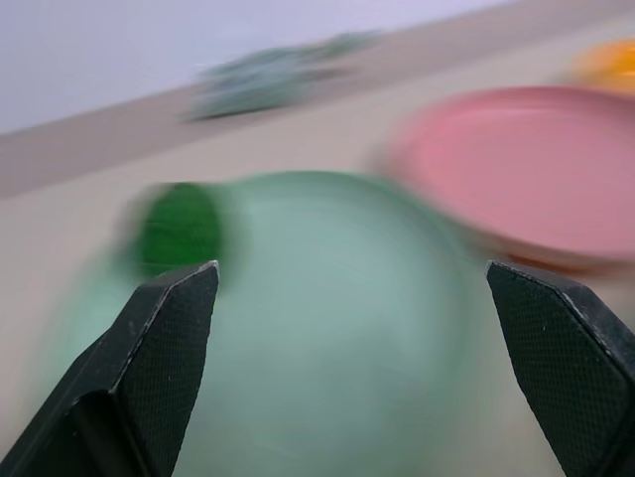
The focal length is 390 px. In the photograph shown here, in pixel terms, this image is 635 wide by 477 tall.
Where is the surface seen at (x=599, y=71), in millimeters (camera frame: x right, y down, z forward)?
(262, -157, 358)

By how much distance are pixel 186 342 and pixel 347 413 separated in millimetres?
89

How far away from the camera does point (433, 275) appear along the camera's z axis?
7.51 inches

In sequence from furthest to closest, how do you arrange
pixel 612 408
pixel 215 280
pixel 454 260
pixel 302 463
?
pixel 454 260 → pixel 302 463 → pixel 215 280 → pixel 612 408

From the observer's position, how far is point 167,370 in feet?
0.234

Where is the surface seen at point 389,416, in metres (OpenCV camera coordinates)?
(0.026, 0.065, 0.143)

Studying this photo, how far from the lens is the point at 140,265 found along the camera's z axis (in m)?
0.219

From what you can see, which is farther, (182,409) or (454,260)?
(454,260)

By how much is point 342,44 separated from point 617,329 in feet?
1.875

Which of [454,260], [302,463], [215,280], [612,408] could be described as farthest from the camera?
[454,260]

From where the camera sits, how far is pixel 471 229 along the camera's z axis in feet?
0.666

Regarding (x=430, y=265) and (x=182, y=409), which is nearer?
(x=182, y=409)

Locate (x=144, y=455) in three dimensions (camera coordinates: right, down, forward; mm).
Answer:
(-28, 35, 63)

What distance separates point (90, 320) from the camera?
193 millimetres

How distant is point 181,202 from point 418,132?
0.595 feet

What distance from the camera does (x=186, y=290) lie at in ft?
0.270

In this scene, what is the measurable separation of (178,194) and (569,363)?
19.0 centimetres

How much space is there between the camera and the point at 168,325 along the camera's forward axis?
2.85 inches

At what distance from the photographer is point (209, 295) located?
3.85 inches

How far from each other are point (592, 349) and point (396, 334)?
0.361ft

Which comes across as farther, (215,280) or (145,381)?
(215,280)

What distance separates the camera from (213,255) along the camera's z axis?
209 millimetres
